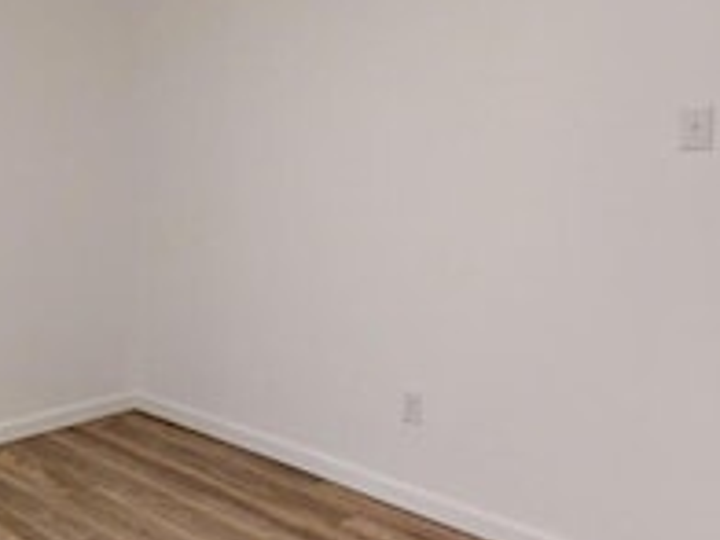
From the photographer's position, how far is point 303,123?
12.0ft

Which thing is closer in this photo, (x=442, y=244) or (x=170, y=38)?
(x=442, y=244)

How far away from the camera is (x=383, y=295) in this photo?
353 centimetres

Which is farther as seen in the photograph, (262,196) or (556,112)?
(262,196)

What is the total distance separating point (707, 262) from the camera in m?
2.88

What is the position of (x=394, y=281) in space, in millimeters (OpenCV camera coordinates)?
(83, 24, 3497)

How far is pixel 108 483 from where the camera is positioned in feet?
11.4

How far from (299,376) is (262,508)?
1.98ft

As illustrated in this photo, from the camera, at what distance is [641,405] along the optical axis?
3.04 meters

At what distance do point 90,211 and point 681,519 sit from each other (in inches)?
101

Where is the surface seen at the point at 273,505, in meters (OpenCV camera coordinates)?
(-0.36, 0.84, 3.44)

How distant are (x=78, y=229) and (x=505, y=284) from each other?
1949 mm

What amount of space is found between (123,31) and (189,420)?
1.87m

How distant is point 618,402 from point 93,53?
2.59 m

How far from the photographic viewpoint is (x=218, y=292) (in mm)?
4045

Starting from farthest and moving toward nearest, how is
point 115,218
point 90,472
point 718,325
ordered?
point 115,218 > point 90,472 > point 718,325

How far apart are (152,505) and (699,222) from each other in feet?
6.62

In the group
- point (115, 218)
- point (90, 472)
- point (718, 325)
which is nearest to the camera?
point (718, 325)

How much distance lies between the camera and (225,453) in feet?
12.8

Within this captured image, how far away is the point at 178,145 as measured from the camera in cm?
410

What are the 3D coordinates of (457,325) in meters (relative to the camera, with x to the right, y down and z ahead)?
(0.29, 0.17, 3.36)

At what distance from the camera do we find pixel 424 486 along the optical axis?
3501 millimetres
